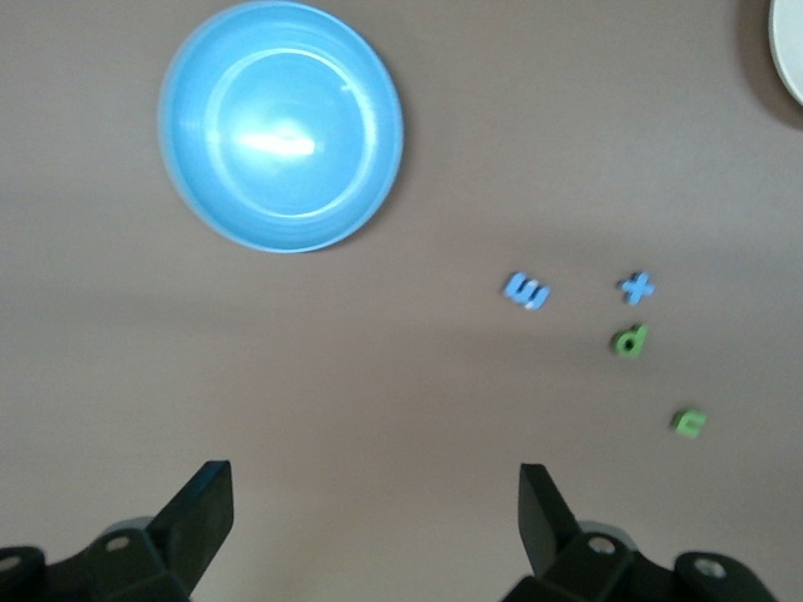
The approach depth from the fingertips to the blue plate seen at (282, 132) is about 272 millimetres.
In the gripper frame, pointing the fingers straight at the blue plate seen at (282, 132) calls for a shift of 96 millimetres left and 190 millimetres up.
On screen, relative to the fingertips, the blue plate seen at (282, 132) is higher.
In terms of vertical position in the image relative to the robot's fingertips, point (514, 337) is further up.
